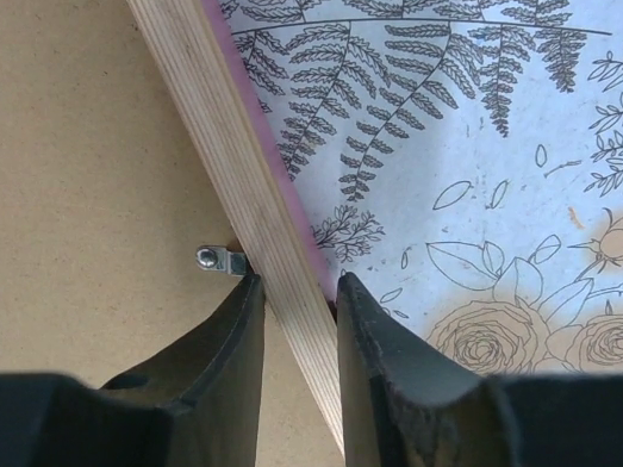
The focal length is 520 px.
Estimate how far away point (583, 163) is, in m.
0.143
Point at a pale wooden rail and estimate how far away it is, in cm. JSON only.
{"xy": [169, 37], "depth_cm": 12.2}
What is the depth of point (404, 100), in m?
0.138
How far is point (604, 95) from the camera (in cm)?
13.5
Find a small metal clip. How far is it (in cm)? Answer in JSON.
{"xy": [215, 260], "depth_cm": 15.3}
